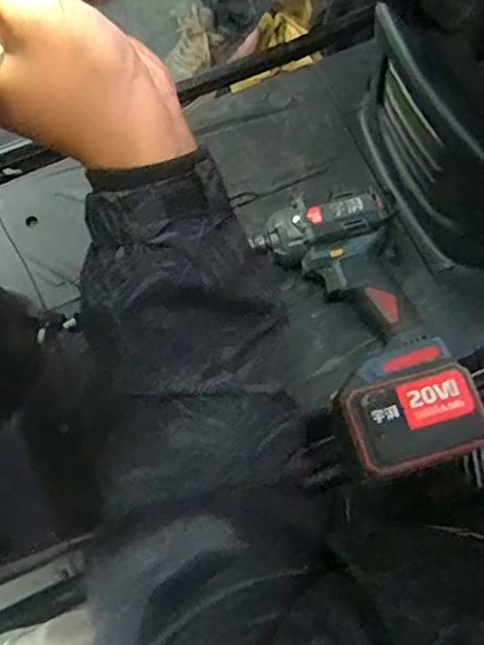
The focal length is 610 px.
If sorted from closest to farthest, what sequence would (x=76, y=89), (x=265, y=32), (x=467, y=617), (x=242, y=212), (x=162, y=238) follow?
1. (x=467, y=617)
2. (x=76, y=89)
3. (x=162, y=238)
4. (x=242, y=212)
5. (x=265, y=32)

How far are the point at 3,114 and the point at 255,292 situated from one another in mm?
151

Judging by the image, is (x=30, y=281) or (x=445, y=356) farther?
(x=30, y=281)

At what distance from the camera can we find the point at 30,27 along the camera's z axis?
10.29 inches

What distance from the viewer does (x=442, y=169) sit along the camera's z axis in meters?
0.53

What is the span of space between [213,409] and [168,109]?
0.16m

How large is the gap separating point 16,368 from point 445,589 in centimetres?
42.8

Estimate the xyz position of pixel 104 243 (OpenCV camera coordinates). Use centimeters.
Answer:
(-7.0, -4.1, 31.3)

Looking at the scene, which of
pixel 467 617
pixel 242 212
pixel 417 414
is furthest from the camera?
pixel 242 212

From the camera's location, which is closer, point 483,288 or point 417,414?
point 417,414

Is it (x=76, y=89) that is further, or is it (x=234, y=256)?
(x=234, y=256)

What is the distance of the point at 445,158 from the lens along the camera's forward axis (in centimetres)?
51.0

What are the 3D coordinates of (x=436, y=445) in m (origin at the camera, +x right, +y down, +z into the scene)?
(0.155, 0.098, 0.486)

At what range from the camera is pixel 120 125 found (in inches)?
11.16

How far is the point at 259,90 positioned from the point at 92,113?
1.501 feet

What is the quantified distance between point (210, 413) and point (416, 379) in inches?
9.46

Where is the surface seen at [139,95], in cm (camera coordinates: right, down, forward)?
(-4.8, -10.7, 28.8)

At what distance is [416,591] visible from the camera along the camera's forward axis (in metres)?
0.25

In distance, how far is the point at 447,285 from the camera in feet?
1.99

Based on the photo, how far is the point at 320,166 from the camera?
0.66 meters

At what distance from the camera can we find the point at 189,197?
0.31 metres

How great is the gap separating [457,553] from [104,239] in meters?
0.22

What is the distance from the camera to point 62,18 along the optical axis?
26.4cm
